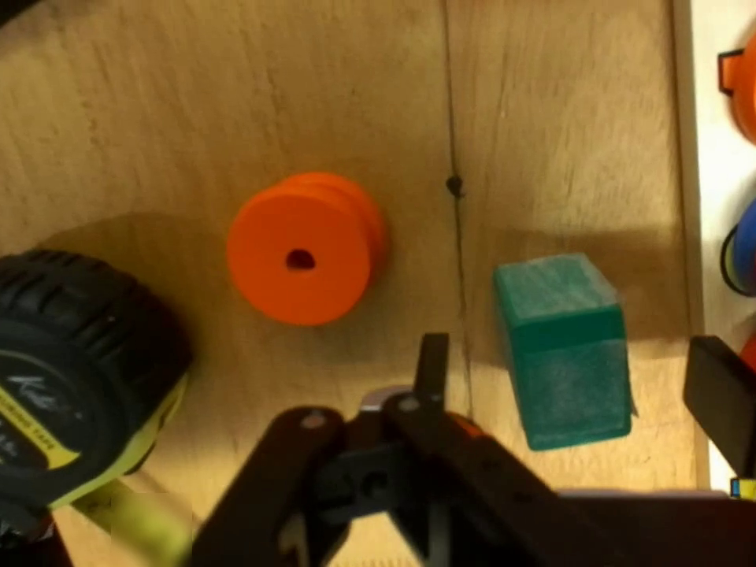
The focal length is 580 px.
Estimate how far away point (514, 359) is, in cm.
14.0
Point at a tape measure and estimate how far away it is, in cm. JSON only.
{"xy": [70, 378], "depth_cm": 13.7}
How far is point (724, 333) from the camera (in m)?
0.173
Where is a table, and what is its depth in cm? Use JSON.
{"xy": [234, 94], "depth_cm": 15.0}
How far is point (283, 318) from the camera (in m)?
0.151
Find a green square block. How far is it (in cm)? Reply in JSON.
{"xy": [567, 359], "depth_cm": 13.8}
